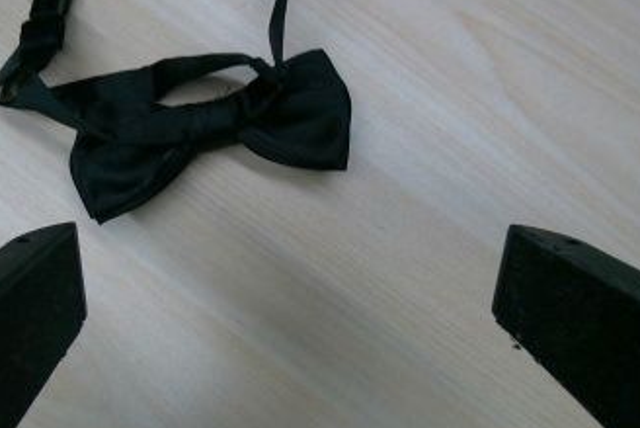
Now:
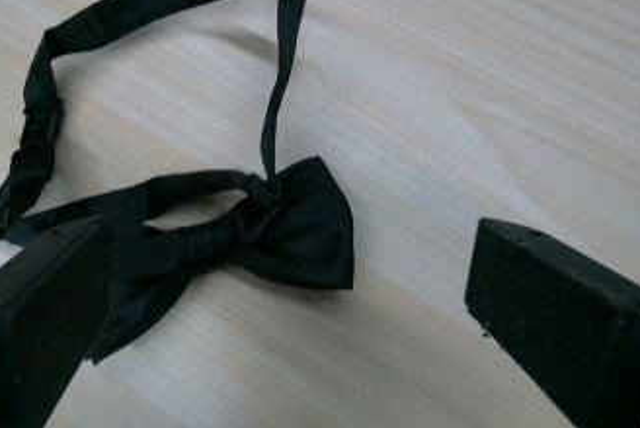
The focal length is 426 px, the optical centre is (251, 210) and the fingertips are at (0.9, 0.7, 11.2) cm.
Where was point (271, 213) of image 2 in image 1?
[275, 92]
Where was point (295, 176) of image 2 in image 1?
[298, 65]
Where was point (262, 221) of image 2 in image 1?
[266, 100]
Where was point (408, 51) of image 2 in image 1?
out of view
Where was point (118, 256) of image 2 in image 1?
[124, 129]
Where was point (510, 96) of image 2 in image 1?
[507, 8]
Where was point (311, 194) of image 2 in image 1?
[313, 82]
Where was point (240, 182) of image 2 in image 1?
[249, 62]
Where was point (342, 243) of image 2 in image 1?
[339, 126]
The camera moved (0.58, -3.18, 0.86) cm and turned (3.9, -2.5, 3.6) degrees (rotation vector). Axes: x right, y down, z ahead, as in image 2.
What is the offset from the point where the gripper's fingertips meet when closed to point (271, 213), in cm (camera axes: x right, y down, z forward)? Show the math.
In image 1: (275, 92)
Lens distortion: small
Without the rotation = (275, 92) rotated by (-3.9, 2.5, -3.6) degrees = (287, 121)
Disparity in y = 121 - 213 = -92 px
Pixels from centre = 121 - 210 = -89 px
Depth = (focal length * move down - pixels from centre * move ahead) / disparity = (426 * (-3.18) - (-89) * 0.86) / (-92) = (-1354.68 - (-76.54)) / (-92) = -1278.14 / (-92) = 13.9 cm
Right of the camera = (x - centre x) * depth / focal length = (271 - 251) * 13.9 / 426 = 0.7 cm
Down from the camera = (y - centre y) * depth / focal length = (213 - 210) * 13.9 / 426 = 0.1 cm
Offset = (right, down, depth) - fingertips = (0.7, 0.1, 13.9) - (0.9, 0.7, 11.2) = (-0.2, -0.6, 2.7) cm
Is that point where the fingertips would close? no
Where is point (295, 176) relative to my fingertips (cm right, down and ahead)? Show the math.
In image 1: (298, 65)
Lens distortion: small
Without the rotation = (298, 65) rotated by (-3.9, 2.5, -3.6) degrees = (308, 93)
Disparity in y = 93 - 176 = -83 px
Pixels from centre = 93 - 210 = -117 px
Depth = (focal length * move down - pixels from centre * move ahead) / disparity = (426 * (-3.18) - (-117) * 0.86) / (-83) = (-1354.68 - (-100.62)) / (-83) = -1254.06 / (-83) = 15.1 cm
Right of the camera = (x - centre x) * depth / focal length = (295 - 251) * 15.1 / 426 = 1.6 cm
Down from the camera = (y - centre y) * depth / focal length = (176 - 210) * 15.1 / 426 = -1.2 cm
Offset = (right, down, depth) - fingertips = (1.6, -1.2, 15.1) - (0.9, 0.7, 11.2) = (0.7, -1.9, 3.9) cm
Is that point where the fingertips would close? no
